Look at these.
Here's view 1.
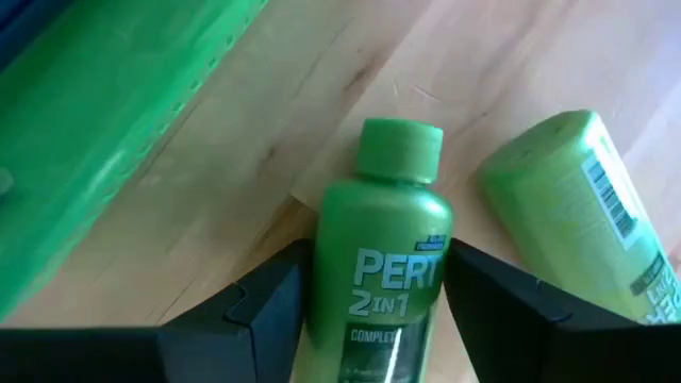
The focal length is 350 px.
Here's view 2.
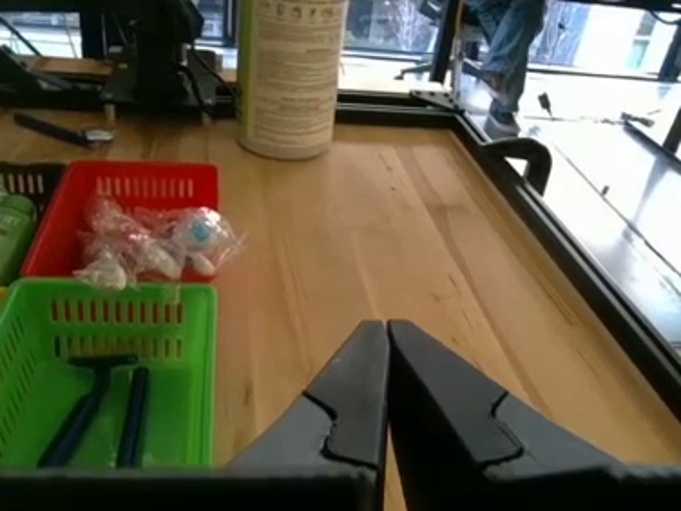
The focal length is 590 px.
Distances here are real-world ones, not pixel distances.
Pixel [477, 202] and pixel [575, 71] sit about 350 centimetres from each other.
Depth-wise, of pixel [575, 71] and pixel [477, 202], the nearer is pixel [477, 202].
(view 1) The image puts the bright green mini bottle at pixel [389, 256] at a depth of 8 centimetres.
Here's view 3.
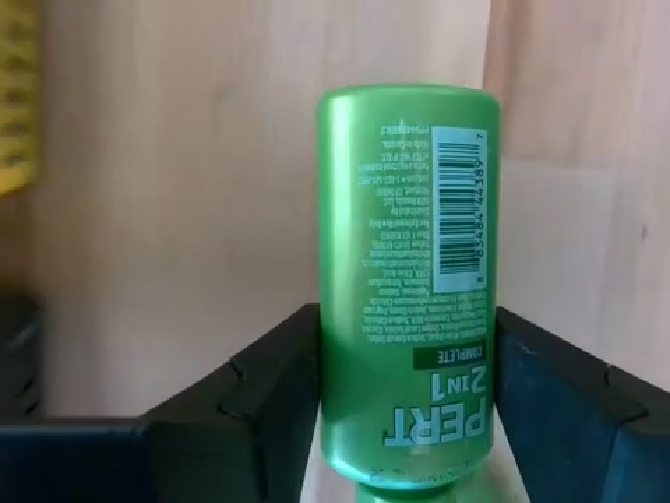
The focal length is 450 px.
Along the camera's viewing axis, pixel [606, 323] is 14 centimetres out.
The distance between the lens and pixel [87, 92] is 13 centimetres.
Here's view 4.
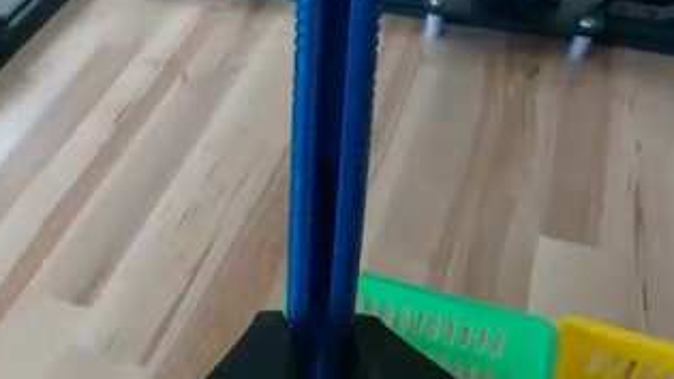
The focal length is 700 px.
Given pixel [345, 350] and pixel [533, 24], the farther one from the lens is pixel [533, 24].
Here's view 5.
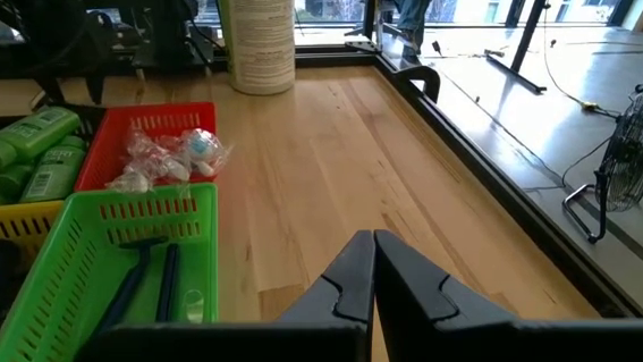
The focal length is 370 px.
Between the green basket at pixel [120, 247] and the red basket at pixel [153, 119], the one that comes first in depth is the green basket.
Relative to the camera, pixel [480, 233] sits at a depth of 36 centimetres.
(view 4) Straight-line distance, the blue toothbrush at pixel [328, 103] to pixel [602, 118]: 45 centimetres.
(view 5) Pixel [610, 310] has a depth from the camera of 28 centimetres.
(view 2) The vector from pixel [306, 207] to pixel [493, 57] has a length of 277 centimetres.
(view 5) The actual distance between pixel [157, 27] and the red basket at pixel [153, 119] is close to 25 centimetres.
